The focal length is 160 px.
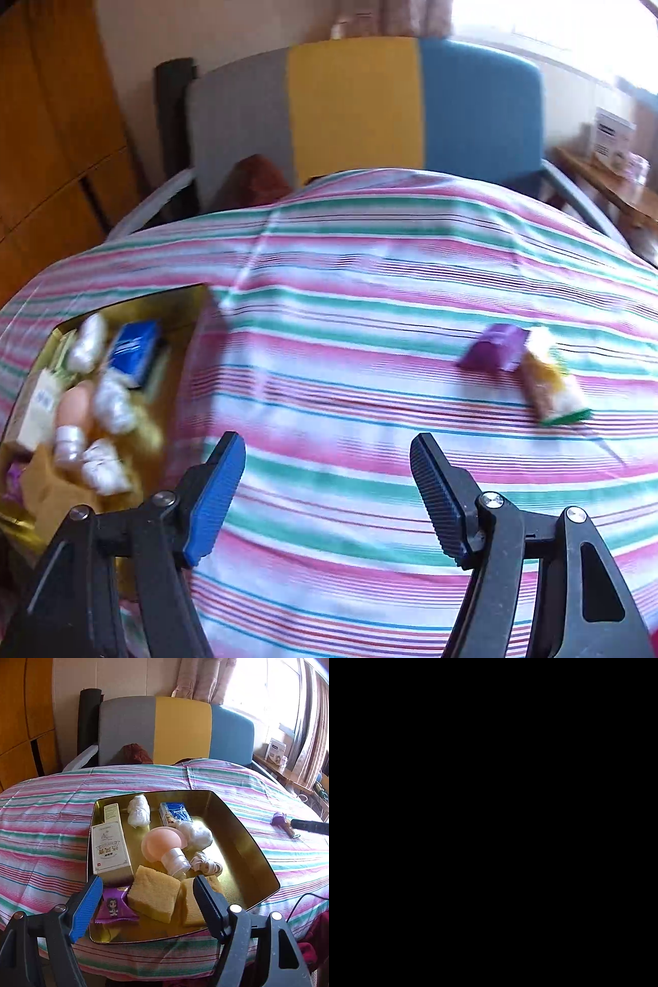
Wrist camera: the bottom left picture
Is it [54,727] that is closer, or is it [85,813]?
[85,813]

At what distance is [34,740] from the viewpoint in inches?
28.12

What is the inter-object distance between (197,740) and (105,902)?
1056mm

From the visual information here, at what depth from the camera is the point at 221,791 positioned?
0.494 m

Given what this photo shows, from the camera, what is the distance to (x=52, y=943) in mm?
37

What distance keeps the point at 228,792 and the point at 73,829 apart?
18.87 inches

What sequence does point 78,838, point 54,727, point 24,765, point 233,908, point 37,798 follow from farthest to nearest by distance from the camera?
point 54,727 → point 24,765 → point 37,798 → point 78,838 → point 233,908

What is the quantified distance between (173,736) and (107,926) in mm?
1041

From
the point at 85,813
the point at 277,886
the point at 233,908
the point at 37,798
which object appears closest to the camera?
the point at 233,908

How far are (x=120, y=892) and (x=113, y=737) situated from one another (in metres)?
1.016

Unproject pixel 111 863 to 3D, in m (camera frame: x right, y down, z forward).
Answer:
(-0.070, 0.054, 0.192)

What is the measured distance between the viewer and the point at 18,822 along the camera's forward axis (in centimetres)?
29.8

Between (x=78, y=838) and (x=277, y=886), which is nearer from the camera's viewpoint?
(x=277, y=886)

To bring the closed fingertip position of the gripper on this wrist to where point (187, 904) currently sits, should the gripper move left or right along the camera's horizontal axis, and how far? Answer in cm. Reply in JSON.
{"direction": "right", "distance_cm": 4.4}

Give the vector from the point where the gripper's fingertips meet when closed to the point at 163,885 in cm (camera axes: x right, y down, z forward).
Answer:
(1.4, 3.8, 6.7)

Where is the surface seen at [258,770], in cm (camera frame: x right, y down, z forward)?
(70.1, -39.2, 96.3)

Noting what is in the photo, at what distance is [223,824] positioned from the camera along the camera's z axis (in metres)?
0.337

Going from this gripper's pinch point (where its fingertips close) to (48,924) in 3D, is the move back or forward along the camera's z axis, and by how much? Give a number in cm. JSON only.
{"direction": "back", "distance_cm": 7.9}

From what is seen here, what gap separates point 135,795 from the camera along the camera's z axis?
330 mm

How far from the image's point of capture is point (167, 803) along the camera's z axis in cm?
34.4

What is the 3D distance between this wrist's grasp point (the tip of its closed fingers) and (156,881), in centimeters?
7.8

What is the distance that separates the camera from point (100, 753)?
36.98 inches

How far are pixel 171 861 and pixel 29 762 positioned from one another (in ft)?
3.859

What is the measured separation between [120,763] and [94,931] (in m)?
1.026

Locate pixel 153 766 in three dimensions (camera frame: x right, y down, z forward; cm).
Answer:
(-3.6, -20.9, 55.4)

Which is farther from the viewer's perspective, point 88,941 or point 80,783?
point 80,783

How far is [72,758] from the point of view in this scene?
3.853 ft
